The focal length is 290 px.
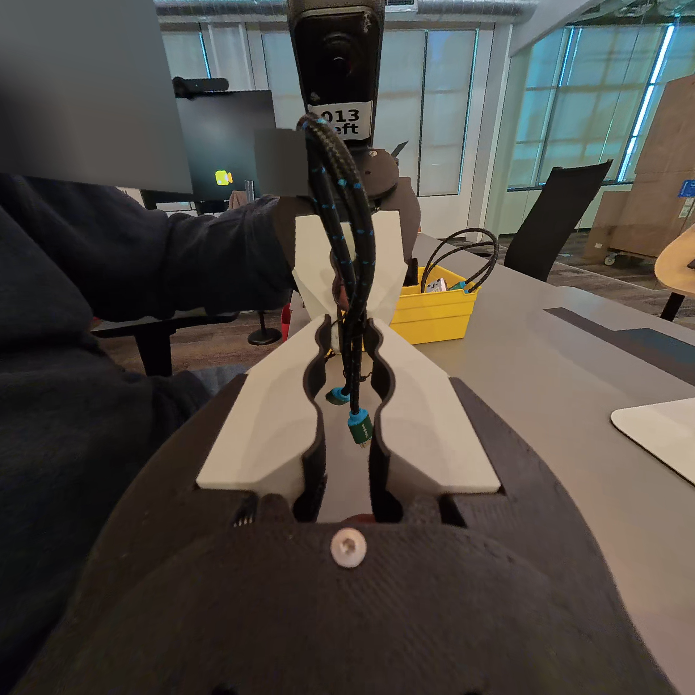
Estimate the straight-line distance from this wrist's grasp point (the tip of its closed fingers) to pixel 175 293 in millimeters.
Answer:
298

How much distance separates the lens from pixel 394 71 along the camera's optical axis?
4147mm

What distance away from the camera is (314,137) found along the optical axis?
86mm

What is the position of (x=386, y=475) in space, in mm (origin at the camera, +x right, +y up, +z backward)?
(10, -32, -72)

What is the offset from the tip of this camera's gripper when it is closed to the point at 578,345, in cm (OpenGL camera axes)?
(40.7, -1.2, -36.1)

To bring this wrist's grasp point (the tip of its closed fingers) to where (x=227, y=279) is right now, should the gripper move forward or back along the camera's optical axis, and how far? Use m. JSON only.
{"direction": "forward", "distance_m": 0.179}

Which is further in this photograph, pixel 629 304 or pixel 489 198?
pixel 489 198

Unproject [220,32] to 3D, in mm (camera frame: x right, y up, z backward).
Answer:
(-1548, 3850, -3558)

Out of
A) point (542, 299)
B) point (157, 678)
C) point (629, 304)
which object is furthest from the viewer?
point (629, 304)

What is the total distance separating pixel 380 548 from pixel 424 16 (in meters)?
5.21

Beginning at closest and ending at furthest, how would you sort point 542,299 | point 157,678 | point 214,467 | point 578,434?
point 157,678 < point 214,467 < point 578,434 < point 542,299

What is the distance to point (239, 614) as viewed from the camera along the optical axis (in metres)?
0.04

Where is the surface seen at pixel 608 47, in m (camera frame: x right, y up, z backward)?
(3.766, 4.326, -4.211)

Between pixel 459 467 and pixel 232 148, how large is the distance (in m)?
3.97

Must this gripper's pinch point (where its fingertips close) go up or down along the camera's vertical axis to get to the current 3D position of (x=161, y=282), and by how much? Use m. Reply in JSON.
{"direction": "up", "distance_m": 0.063}

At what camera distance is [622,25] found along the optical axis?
13.399 ft

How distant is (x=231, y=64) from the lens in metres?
3.72

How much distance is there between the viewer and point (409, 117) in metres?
4.42

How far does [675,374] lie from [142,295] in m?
0.73

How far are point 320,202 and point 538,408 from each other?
0.40 meters

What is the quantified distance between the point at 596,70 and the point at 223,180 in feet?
18.57

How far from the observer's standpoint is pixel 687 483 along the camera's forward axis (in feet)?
0.91

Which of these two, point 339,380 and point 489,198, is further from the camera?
point 489,198

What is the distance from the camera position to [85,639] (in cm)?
4.3

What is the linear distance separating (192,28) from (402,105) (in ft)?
9.45

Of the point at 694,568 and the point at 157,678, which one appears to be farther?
the point at 694,568

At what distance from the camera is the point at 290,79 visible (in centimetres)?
393.7
